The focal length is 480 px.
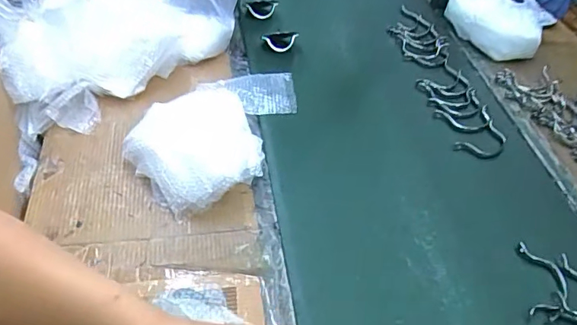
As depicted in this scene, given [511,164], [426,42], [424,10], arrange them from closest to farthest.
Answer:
[511,164], [426,42], [424,10]

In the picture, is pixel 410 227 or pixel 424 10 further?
pixel 424 10

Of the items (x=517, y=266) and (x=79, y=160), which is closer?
(x=517, y=266)

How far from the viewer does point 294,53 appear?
3.287 feet

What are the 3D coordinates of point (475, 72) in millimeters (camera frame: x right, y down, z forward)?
(393, -189, 996)

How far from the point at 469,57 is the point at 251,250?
679 mm

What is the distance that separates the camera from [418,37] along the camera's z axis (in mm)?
1067

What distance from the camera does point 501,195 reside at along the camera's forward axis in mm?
775

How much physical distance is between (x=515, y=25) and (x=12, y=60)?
3.113 ft

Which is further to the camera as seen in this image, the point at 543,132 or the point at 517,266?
the point at 543,132

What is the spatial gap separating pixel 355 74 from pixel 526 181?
0.42m

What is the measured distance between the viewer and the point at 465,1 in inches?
43.16

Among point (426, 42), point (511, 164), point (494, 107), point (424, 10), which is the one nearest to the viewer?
point (511, 164)

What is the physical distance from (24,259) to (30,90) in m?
0.55

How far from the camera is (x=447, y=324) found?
2.019 feet

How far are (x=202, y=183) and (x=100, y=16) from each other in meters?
0.41

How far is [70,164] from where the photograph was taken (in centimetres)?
76.7

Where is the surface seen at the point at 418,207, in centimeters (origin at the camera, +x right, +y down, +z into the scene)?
(20.5, 7.1, 74.9)

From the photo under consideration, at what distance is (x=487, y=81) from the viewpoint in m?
0.97

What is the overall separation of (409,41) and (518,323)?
660 millimetres

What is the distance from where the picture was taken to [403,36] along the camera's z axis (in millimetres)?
1077

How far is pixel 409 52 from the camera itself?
1.01m

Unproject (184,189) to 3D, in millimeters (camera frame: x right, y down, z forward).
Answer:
(-151, 40, 698)
